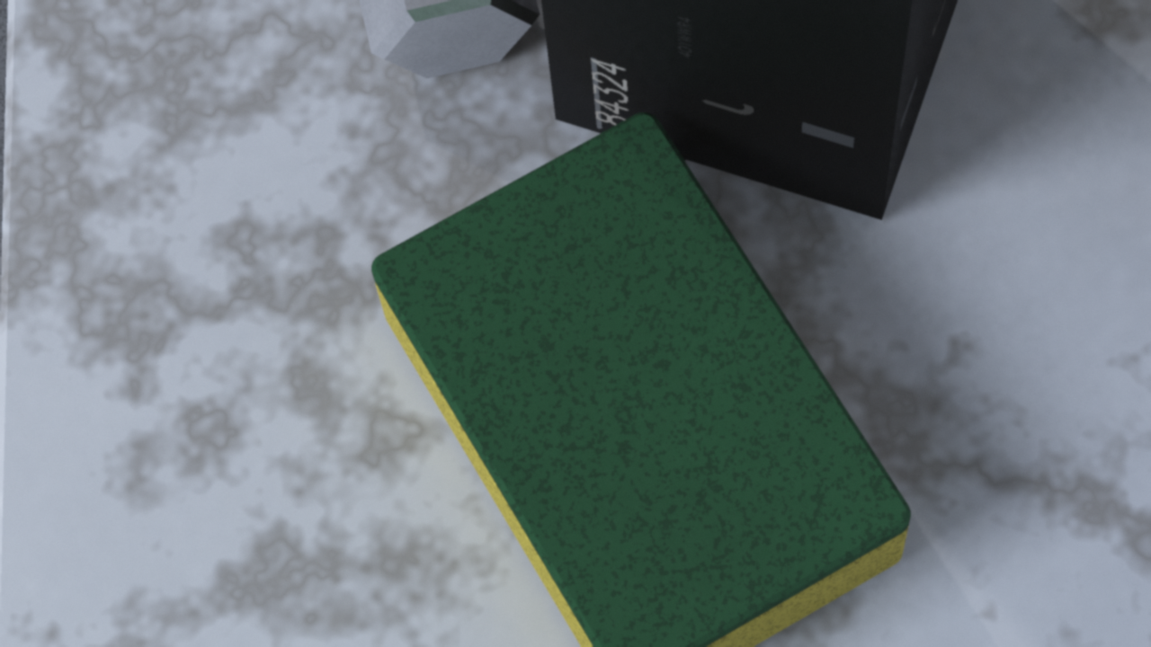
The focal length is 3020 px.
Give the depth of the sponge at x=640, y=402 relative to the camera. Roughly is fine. 584 mm
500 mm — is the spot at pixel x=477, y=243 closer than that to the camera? no
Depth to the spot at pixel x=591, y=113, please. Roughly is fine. 627 mm
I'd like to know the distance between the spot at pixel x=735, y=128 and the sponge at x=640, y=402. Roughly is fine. 63 mm
